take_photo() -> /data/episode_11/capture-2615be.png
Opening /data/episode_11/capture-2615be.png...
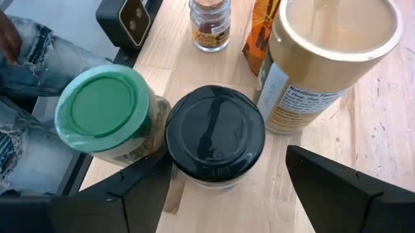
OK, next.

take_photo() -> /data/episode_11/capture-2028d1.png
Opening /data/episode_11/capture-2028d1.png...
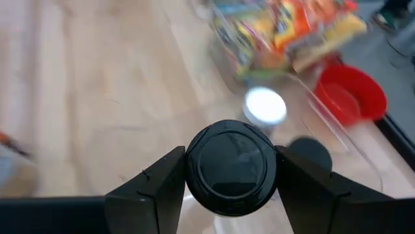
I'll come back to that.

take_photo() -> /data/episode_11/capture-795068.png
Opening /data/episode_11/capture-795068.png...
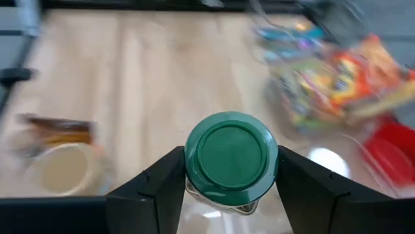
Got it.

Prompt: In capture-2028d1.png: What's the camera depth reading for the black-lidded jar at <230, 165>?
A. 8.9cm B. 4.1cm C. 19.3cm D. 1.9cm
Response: A

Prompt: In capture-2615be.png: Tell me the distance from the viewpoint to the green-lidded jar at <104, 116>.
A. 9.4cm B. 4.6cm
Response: A

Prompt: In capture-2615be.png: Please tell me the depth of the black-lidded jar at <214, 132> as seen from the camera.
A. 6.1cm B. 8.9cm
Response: B

